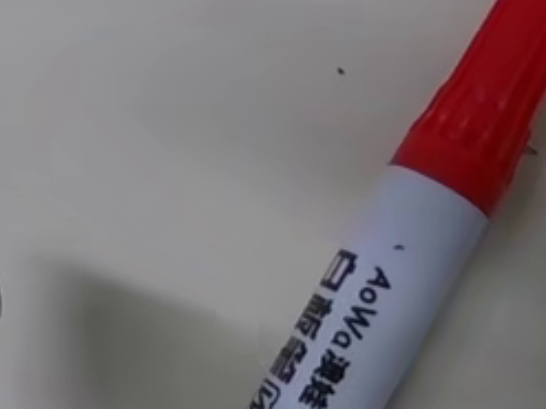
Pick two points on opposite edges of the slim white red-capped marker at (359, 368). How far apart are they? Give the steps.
Actual size ≈ 1.3 cm
Opposite edges: (293, 331), (395, 389)
Size in pixels = √((395 − 293)² + (389 − 331)²) = 117 px
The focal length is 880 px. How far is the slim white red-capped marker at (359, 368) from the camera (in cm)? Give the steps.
Distance = focal length × actual size / size in pixels = 880 × 1.3 / 117 = 9.8 cm
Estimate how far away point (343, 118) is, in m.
0.119
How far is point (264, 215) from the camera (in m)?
0.117
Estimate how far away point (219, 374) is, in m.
0.113
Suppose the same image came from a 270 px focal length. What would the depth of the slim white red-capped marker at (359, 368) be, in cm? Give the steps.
Distance = focal length × actual size / size in pixels = 270 × 1.3 / 117 = 3.0 cm
